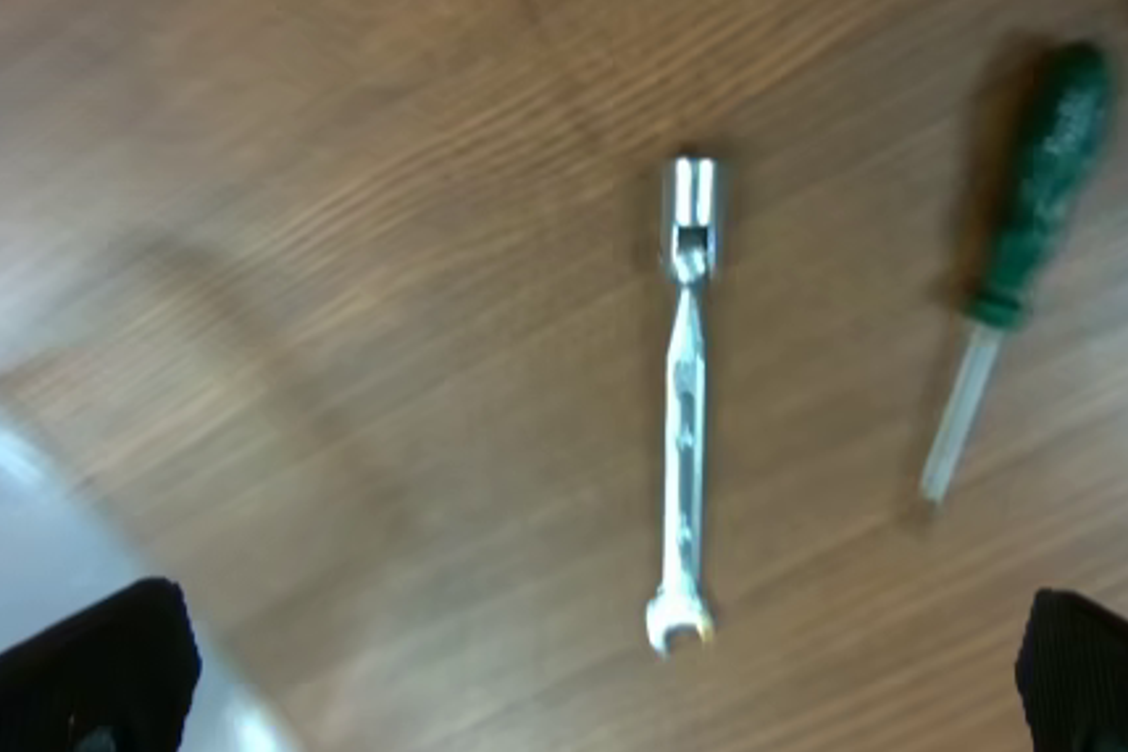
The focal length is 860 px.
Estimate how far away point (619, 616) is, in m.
0.260
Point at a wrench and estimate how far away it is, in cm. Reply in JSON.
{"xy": [692, 174], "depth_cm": 22.4}
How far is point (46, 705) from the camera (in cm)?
7.1
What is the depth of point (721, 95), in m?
0.226
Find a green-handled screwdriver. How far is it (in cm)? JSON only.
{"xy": [1066, 122], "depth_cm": 20.9}
